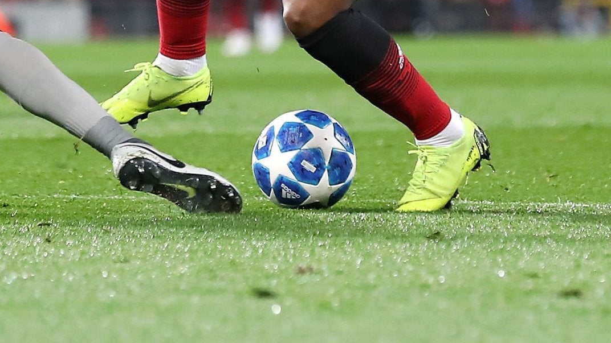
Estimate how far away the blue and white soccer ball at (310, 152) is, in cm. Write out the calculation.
Edge pixels: (251, 158), (355, 158)
Actual span ≈ 30.4 cm
Span in pixels = 355 - 251 = 104 px
Focal length ≈ 3570 px
Distance = focal length · actual span / span in pixels = 3570 · 30.4 / 104 = 1043.5 cm
